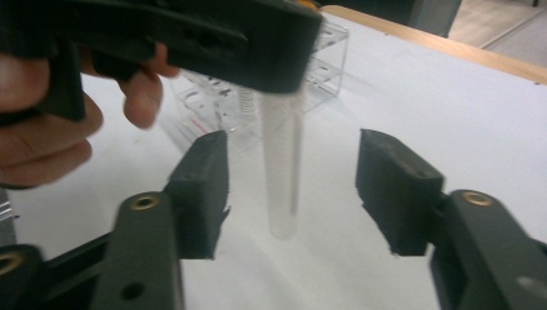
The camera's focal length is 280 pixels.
farther from lens, the spot at pixel (208, 100) or the spot at pixel (106, 82): spot at pixel (106, 82)
the spot at pixel (216, 142) depth (from camera) (inches): 4
depth of the spot at pixel (240, 240) (inches): 8
the spot at pixel (532, 58) camera depth (inches): 70
viewer distance to the spot at pixel (194, 163) (inches): 3
camera-to-spot at pixel (374, 230) distance (inches): 8
spatial distance the spot at pixel (216, 142) to the spot at pixel (240, 240) (inches): 5
